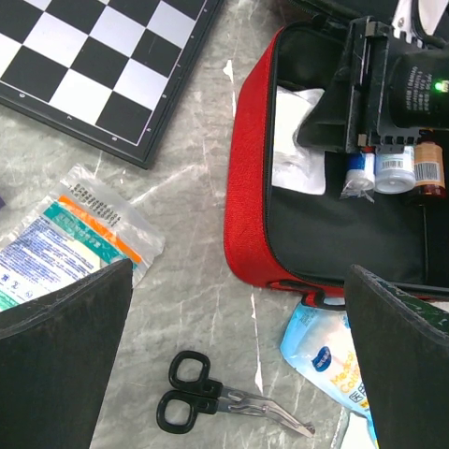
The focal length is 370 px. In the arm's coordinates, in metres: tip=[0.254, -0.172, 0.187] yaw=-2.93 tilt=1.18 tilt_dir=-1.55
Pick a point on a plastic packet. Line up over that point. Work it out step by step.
Plastic packet: pixel (83, 228)
Where the gripper would land: (155, 296)
Offset right in the image: about -0.060 m
Offset up in the image: about 0.050 m
Image right, in the arm's axes = (cos(yaw), sin(yaw)) = (cos(-2.93), sin(-2.93)) = (-0.978, -0.210)
Image up, in the arm's axes = (-sin(yaw), cos(yaw)) = (0.210, -0.978)
Move = offset right * image right + offset up * image up = -0.060 * (-0.978, -0.210) + 0.050 * (0.210, -0.978) = (0.069, -0.036) m
Goal = tip + move = (0.254, -0.172) + (0.069, -0.036) = (0.323, -0.208) m
Length of the move = sqrt(0.069^2 + (-0.036)^2) = 0.078 m
Lined up before the move (within 0.02 m)? 0.078 >= 0.02, so no
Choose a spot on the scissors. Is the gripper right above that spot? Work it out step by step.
Scissors: pixel (207, 397)
Where the gripper would land: (155, 296)
Offset right in the image: about 0.048 m
Offset up in the image: about -0.079 m
Image right, in the arm's axes = (cos(yaw), sin(yaw)) = (cos(-2.93), sin(-2.93)) = (-0.978, -0.210)
Image up, in the arm's axes = (-sin(yaw), cos(yaw)) = (0.210, -0.978)
Move = offset right * image right + offset up * image up = 0.048 * (-0.978, -0.210) + (-0.079) * (0.210, -0.978) = (-0.064, 0.067) m
Goal = tip + move = (0.254, -0.172) + (-0.064, 0.067) = (0.190, -0.105) m
Length of the move = sqrt((-0.064)^2 + 0.067^2) = 0.093 m
Lined up (within 0.02 m)? 0.093 >= 0.02, so no
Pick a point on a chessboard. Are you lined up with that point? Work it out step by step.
Chessboard: pixel (98, 69)
Where the gripper would land: (155, 296)
Offset right in the image: about -0.066 m
Offset up in the image: about 0.179 m
Image right, in the arm's axes = (cos(yaw), sin(yaw)) = (cos(-2.93), sin(-2.93)) = (-0.978, -0.210)
Image up, in the arm's axes = (-sin(yaw), cos(yaw)) = (0.210, -0.978)
Move = offset right * image right + offset up * image up = -0.066 * (-0.978, -0.210) + 0.179 * (0.210, -0.978) = (0.102, -0.161) m
Goal = tip + move = (0.254, -0.172) + (0.102, -0.161) = (0.356, -0.333) m
Length of the move = sqrt(0.102^2 + (-0.161)^2) = 0.191 m
Lined up (within 0.02 m)? 0.191 >= 0.02, so no
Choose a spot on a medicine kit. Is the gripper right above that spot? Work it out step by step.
Medicine kit: pixel (292, 240)
Where the gripper would land: (155, 296)
Offset right in the image: about 0.126 m
Offset up in the image: about 0.059 m
Image right, in the arm's axes = (cos(yaw), sin(yaw)) = (cos(-2.93), sin(-2.93)) = (-0.978, -0.210)
Image up, in the arm's axes = (-sin(yaw), cos(yaw)) = (0.210, -0.978)
Move = offset right * image right + offset up * image up = 0.126 * (-0.978, -0.210) + 0.059 * (0.210, -0.978) = (-0.111, -0.084) m
Goal = tip + move = (0.254, -0.172) + (-0.111, -0.084) = (0.143, -0.256) m
Length of the move = sqrt((-0.111)^2 + (-0.084)^2) = 0.139 m
Lined up (within 0.02 m)? 0.139 >= 0.02, so no
